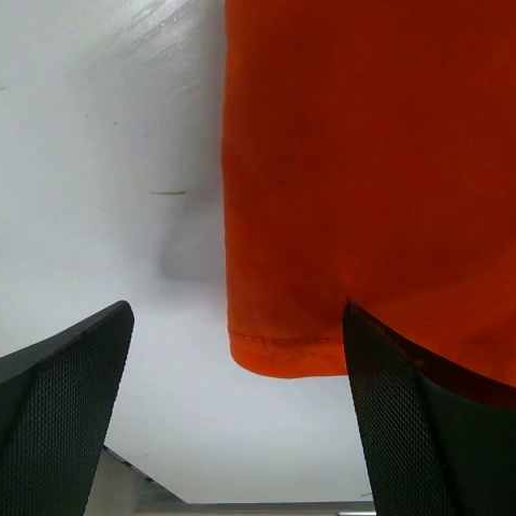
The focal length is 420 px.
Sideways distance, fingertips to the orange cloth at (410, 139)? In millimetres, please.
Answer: 47mm to the right
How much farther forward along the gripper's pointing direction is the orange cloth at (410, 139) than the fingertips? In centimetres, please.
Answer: approx. 1.2cm
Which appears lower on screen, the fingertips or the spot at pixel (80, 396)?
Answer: the spot at pixel (80, 396)
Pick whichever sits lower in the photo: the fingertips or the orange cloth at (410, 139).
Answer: the fingertips
